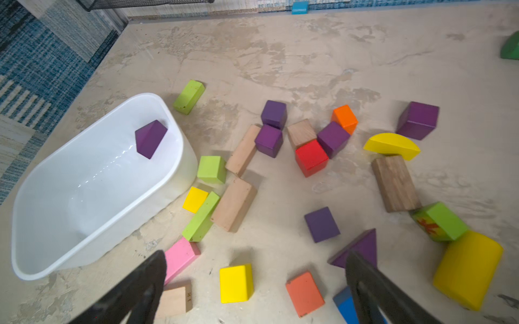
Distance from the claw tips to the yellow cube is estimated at 124 millimeters.
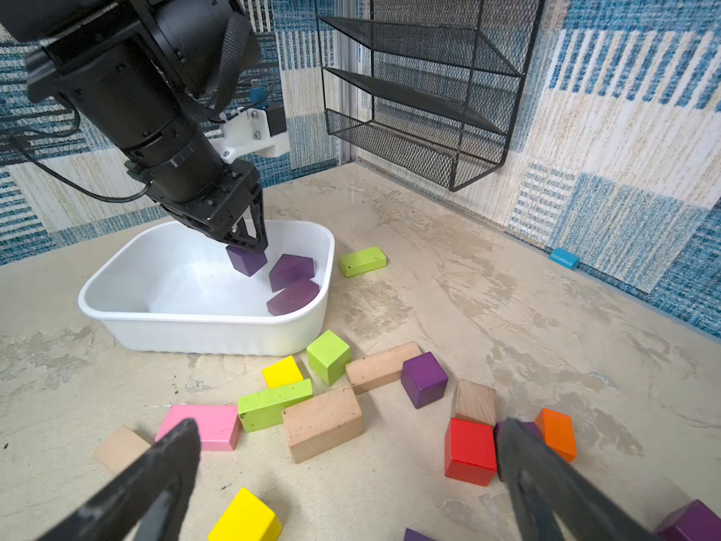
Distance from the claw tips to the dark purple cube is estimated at 280 millimeters.
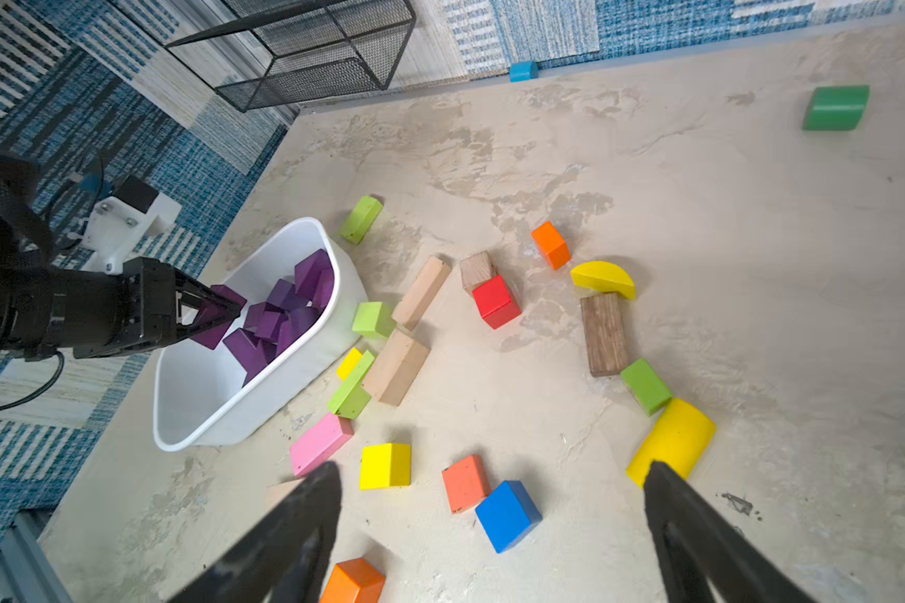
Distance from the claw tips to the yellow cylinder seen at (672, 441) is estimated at 171 millimeters.
